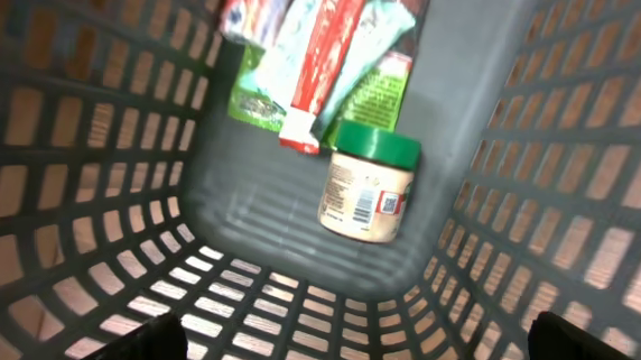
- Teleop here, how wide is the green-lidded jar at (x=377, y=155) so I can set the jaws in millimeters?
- 61 mm.
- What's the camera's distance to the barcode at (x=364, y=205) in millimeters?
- 265 mm.
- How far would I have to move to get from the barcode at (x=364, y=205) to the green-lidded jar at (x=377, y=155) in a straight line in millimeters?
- 37 mm.
